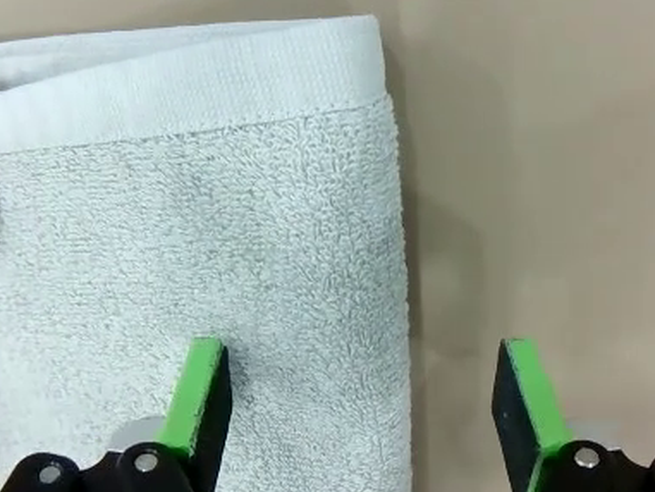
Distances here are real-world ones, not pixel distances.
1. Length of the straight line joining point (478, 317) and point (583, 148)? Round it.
About 5cm
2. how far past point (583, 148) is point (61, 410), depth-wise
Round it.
About 3cm
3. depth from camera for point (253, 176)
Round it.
About 14cm
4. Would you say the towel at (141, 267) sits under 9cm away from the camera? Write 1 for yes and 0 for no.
0
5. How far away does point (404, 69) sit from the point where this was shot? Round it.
About 15cm
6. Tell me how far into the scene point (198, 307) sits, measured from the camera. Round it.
About 16cm
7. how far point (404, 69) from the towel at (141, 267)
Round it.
About 8cm
